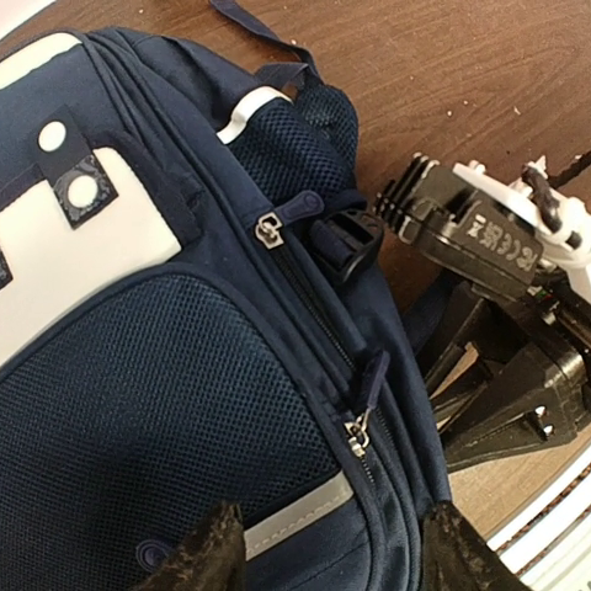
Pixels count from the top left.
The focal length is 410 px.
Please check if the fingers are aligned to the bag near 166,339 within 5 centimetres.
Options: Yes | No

No

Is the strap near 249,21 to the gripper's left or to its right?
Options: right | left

left

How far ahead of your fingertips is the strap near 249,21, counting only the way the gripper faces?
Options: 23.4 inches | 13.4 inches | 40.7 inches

13.4 inches

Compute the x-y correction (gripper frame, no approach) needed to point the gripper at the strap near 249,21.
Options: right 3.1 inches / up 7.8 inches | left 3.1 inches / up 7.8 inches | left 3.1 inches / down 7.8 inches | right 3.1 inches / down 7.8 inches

left 3.1 inches / up 7.8 inches

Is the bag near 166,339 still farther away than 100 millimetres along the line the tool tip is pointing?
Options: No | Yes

No

